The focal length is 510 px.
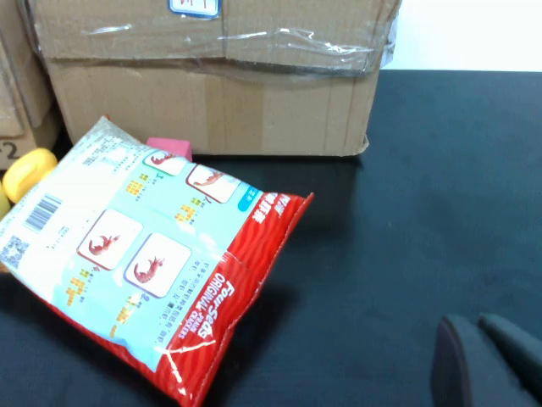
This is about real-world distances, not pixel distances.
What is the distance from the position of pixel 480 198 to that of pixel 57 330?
0.382 meters

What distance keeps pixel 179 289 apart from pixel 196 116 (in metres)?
0.223

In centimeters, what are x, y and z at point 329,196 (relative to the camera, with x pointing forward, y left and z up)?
(48.0, -5.6, 1.7)

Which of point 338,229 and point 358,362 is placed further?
point 338,229

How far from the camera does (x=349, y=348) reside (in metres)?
0.357

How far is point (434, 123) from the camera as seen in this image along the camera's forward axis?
579 millimetres

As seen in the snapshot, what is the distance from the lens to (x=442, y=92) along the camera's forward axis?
62.8 cm

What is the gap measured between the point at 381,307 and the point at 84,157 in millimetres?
244

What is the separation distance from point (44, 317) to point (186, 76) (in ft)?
0.753

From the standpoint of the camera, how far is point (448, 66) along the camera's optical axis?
2.169ft

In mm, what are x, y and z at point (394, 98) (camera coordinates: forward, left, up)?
(612, -148, 137)

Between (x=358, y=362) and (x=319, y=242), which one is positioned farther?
(x=319, y=242)

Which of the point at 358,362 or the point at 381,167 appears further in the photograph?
the point at 381,167

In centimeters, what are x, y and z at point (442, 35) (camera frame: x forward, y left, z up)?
(62.7, -20.9, 21.7)

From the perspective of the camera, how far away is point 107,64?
440 mm

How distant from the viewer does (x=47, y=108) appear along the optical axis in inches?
19.80

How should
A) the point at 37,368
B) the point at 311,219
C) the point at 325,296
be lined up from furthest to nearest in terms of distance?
the point at 311,219
the point at 325,296
the point at 37,368

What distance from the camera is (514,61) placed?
25.82 inches

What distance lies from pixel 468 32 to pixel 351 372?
1.532ft

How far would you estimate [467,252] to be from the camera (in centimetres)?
43.7

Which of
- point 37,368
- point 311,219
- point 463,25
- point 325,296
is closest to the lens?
point 37,368

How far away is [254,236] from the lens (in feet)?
1.063

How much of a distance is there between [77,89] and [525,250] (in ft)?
1.362
